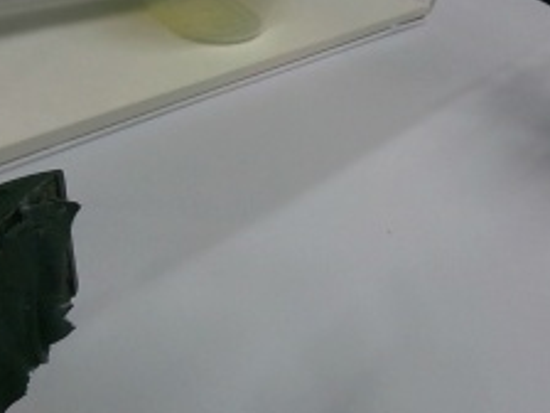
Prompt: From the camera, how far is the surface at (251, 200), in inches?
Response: Looks like 10.1 in.

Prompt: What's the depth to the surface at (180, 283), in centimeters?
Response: The depth is 21.5 cm.

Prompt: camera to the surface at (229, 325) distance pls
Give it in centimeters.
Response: Approximately 20.7 cm.

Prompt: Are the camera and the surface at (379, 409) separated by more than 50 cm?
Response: No

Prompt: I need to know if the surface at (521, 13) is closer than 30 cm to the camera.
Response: No

